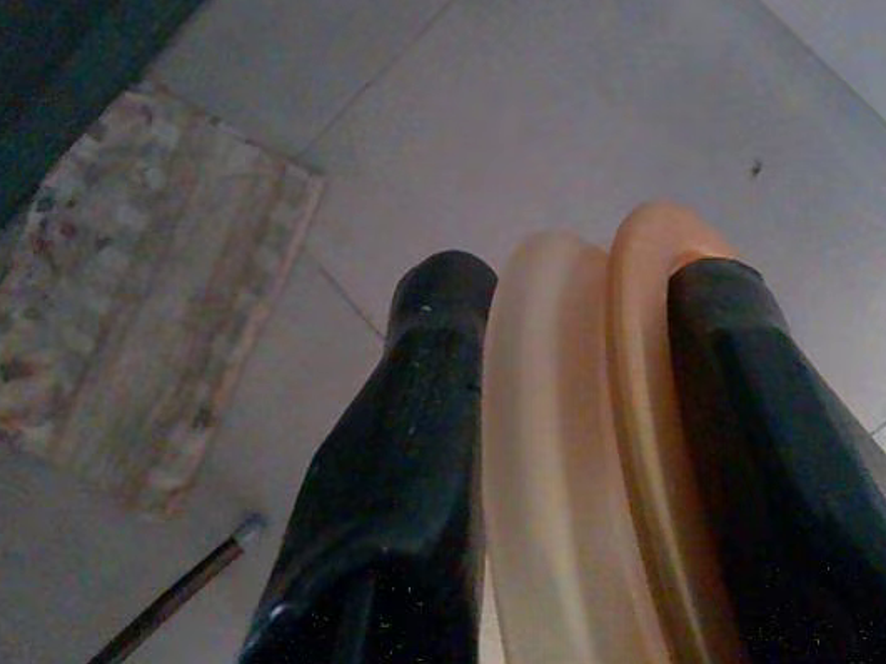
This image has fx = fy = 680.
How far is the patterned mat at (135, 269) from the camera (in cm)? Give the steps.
True size ~ 41.7 cm
Edges: (51, 461), (205, 113)
Size in pixels = sqrt((205 - 51)**2 + (461 - 113)**2) = 381 px
Depth = focal length * true size / size in pixels = 680 * 41.7 / 381 = 74.4 cm
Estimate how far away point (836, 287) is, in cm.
62.0
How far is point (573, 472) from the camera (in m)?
0.06
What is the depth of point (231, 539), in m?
0.70
